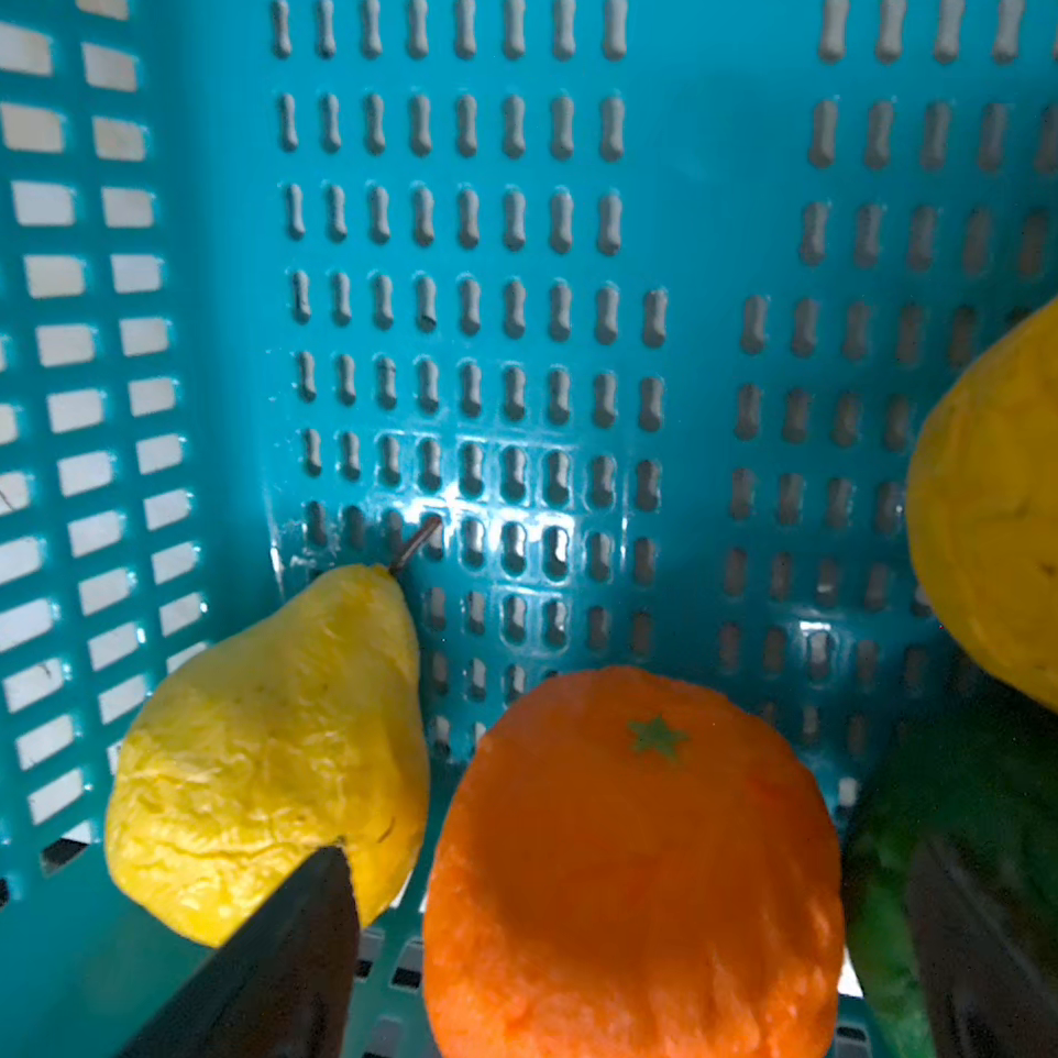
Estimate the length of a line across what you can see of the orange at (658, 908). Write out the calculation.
Real size ≈ 6.3 cm
Edges: (426, 908), (841, 908)
Size in the image = 841 − 426 = 415 px
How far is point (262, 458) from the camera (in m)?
0.16
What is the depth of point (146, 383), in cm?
14.1
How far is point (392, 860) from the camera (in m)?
0.14
